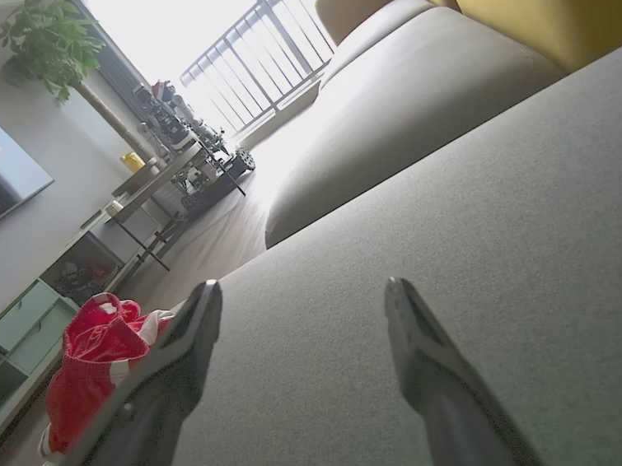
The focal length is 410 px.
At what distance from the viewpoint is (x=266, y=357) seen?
13.71 inches

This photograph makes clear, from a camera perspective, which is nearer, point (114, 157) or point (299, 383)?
point (299, 383)

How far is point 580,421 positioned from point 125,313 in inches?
18.64

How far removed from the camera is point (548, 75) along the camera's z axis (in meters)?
0.597

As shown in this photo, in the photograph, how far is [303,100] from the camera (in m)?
3.986

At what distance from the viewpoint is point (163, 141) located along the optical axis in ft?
10.118

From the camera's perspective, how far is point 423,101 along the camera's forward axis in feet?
2.282

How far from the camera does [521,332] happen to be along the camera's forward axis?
21.9 centimetres

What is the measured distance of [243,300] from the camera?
47.7 cm

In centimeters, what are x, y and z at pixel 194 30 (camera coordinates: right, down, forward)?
(-112.3, -194.8, 396.9)

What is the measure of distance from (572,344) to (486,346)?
0.137ft

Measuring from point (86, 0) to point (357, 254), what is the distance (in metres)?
4.635

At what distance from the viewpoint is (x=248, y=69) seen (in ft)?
13.317

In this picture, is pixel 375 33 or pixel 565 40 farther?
pixel 375 33

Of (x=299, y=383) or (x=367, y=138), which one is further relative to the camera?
(x=367, y=138)

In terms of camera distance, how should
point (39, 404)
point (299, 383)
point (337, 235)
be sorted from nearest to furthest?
point (299, 383) < point (337, 235) < point (39, 404)

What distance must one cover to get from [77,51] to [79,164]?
0.893 meters

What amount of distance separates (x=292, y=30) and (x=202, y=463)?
161.96 inches

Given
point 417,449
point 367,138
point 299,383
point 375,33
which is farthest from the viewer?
point 375,33

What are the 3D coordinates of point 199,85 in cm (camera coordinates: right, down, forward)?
(-114.1, -151.1, 419.8)

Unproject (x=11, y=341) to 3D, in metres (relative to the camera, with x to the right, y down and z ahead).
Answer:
(-1.521, 0.549, 1.955)

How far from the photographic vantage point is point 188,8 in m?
3.880

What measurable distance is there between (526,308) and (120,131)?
3865 mm
